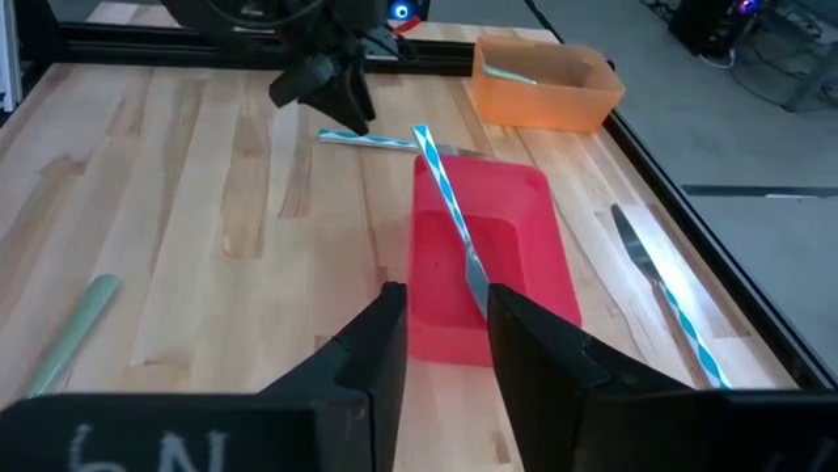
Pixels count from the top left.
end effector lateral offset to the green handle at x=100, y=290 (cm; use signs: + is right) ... -25.8
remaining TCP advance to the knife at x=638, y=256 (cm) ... 30.6
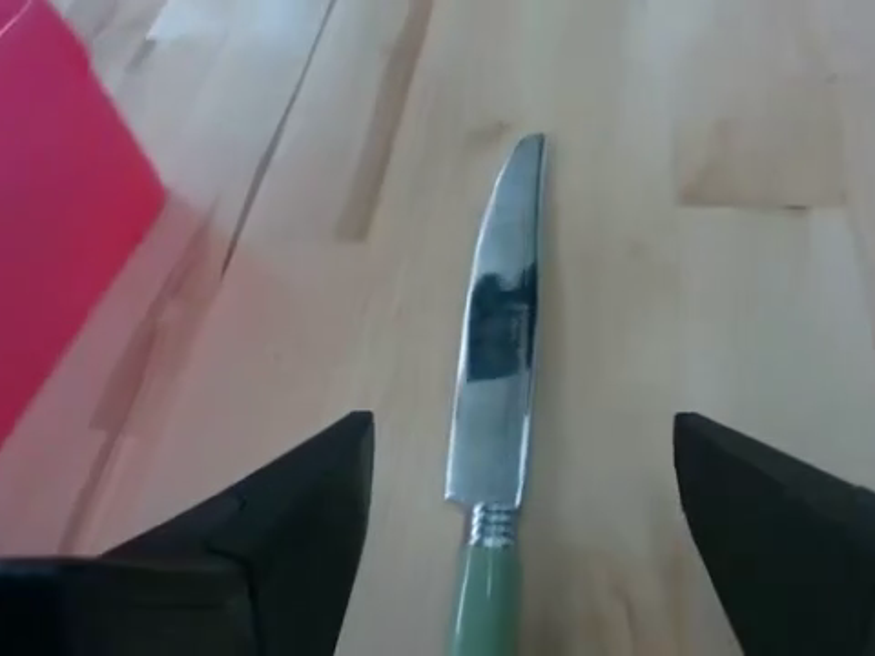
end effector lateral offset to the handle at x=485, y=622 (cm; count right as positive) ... -0.7
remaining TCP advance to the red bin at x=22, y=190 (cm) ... 5.7
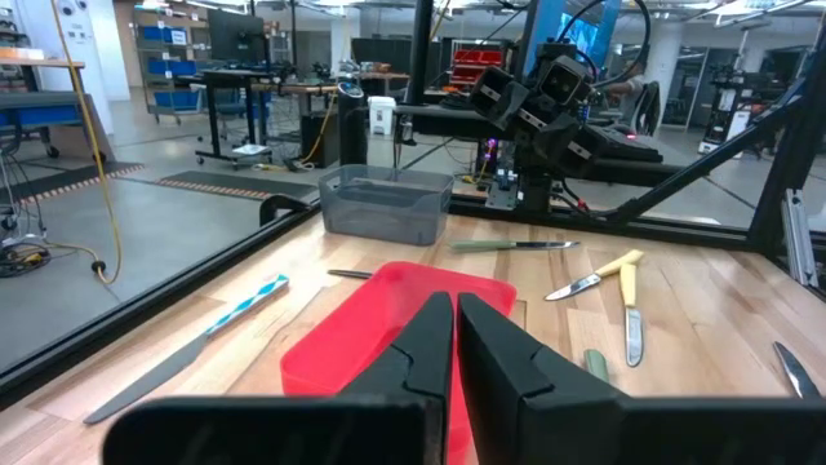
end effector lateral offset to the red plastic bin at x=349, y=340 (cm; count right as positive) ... -6.8
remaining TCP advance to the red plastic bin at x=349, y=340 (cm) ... 20.4
